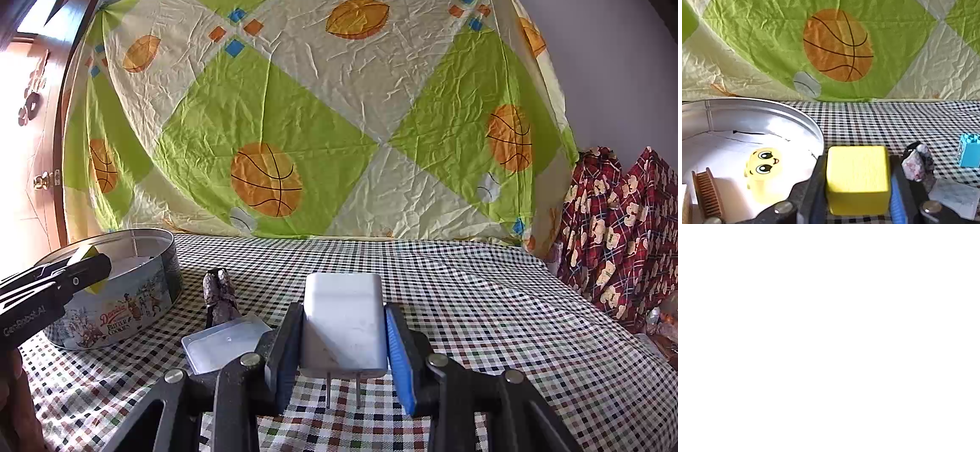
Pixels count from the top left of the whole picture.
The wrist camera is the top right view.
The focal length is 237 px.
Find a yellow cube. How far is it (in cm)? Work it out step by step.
Position in the image: (858, 179)
Edges: (825, 181), (889, 181)
Span in the image = 889 - 825 = 64 px
Real span ≈ 2.8 cm
Depth = focal length * real span / span in the image = 237 * 2.8 / 64 = 10.4 cm
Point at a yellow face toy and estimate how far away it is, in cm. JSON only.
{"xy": [762, 172], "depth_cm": 20.9}
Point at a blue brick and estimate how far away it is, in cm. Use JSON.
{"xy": [971, 149], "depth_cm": 30.3}
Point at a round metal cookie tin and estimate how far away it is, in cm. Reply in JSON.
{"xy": [706, 109], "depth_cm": 30.9}
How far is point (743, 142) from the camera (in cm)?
31.6
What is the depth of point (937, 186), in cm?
22.5
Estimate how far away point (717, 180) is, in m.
0.229
